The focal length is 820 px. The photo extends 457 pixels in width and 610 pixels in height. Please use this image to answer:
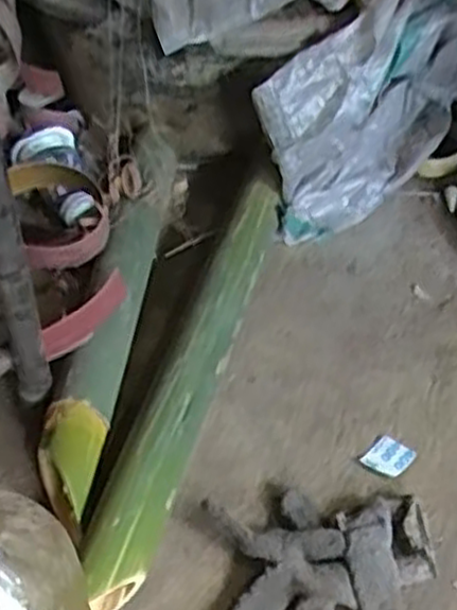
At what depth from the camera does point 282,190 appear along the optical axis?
836mm

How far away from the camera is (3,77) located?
918 millimetres

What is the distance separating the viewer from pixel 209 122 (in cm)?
91.9

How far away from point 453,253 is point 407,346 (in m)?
0.157

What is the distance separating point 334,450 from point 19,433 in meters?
0.261

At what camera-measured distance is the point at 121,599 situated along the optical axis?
0.561 m

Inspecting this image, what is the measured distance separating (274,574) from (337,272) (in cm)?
35.5

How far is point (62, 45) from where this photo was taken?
0.896 m

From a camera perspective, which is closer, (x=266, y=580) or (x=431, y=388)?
(x=266, y=580)

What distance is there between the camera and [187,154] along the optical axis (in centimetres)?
94.0

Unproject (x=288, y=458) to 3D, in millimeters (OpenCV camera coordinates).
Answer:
(50, 126, 662)

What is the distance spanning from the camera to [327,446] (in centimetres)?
67.4

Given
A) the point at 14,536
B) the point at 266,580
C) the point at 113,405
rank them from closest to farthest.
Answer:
1. the point at 14,536
2. the point at 266,580
3. the point at 113,405

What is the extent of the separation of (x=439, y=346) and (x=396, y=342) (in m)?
0.040

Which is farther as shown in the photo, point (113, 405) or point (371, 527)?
point (113, 405)

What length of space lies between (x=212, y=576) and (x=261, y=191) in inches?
15.85

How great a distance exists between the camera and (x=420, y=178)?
937 millimetres

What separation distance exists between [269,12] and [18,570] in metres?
0.631

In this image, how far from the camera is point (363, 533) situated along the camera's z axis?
58.7 cm

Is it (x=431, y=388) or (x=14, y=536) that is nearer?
(x=14, y=536)

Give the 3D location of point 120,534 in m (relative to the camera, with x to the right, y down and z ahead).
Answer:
(-0.074, 0.157, 0.554)

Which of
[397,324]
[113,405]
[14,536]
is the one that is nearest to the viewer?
[14,536]

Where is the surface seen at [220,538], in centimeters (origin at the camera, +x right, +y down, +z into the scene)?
(-0.6, 17.6, 60.7)
